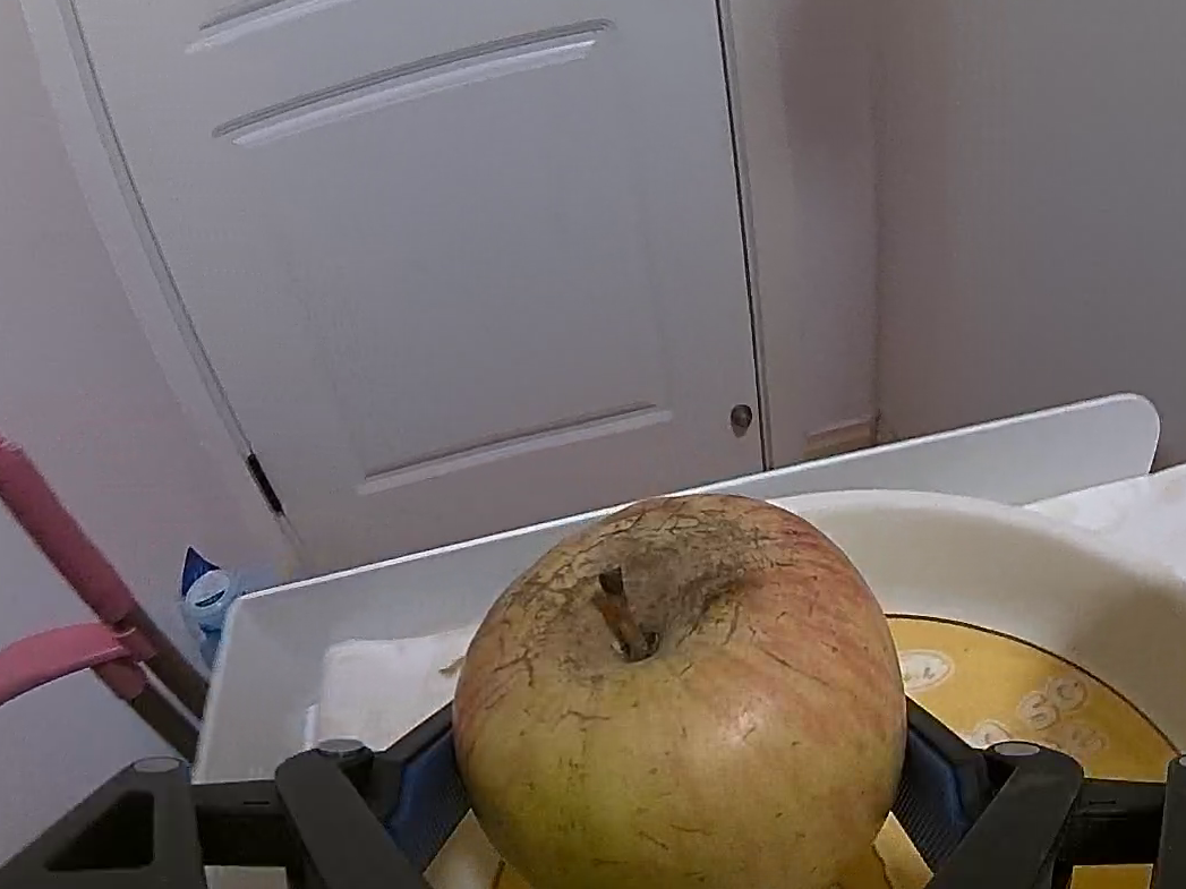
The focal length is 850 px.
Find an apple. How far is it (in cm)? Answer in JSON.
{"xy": [682, 702], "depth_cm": 10.2}
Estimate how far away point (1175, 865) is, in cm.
6.6
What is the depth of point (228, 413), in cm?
107.0
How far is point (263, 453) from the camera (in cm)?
112.9
